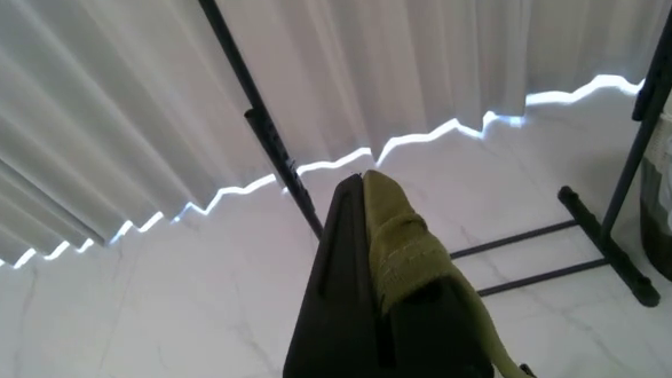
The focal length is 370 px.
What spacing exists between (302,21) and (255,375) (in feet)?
3.700

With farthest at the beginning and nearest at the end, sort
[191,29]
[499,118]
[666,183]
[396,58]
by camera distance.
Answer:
1. [499,118]
2. [396,58]
3. [191,29]
4. [666,183]

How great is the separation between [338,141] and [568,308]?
1.001 m

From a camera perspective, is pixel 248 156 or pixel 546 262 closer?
pixel 546 262

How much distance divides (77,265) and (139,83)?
95.0cm

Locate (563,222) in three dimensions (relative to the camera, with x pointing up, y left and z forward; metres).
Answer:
(-0.104, -0.697, 1.126)

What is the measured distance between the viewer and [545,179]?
4.169ft

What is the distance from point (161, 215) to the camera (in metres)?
1.696

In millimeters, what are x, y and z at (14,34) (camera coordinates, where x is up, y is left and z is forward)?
(471, 983, 1121)

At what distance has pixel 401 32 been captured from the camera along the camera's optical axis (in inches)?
50.06

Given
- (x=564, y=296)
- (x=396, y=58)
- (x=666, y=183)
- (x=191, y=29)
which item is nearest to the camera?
(x=666, y=183)

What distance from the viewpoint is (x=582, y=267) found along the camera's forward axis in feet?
3.355

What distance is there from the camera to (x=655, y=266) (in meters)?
0.963

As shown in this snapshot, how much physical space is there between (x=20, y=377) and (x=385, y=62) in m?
1.796

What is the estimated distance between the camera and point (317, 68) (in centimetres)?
134.1

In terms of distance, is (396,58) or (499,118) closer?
(396,58)

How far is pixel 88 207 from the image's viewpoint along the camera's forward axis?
1.608 m

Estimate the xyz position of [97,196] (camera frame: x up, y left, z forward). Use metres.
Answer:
(-0.033, 1.025, 1.573)

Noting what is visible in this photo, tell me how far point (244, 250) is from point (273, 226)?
145mm

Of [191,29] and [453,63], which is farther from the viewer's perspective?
[453,63]

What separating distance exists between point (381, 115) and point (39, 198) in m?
1.459

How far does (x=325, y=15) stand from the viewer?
1.201 m

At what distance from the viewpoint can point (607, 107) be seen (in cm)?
140.1
